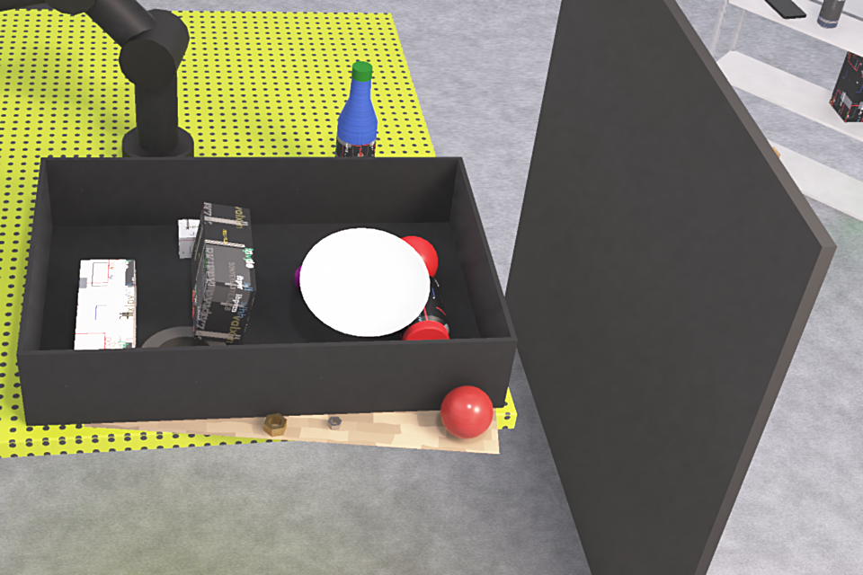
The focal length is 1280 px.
- Report the point-to-point distance between the ball at (467, 411) and the nut at (275, 429). Roughly is fine. Spell it out.
- Twenty-four centimetres
- What is the distance between the camera and the bowl at (364, 282)? Roughly is fine. Spell it out.
- One hundred seventy-three centimetres
- what depth is the nut at (275, 429) at
Roughly is fine. Spell it out.
- One hundred fifty-eight centimetres
- how far away is the box at (106, 305) from the camera in this shot
Roughly is fine. Spell it out.
- One hundred sixty-three centimetres
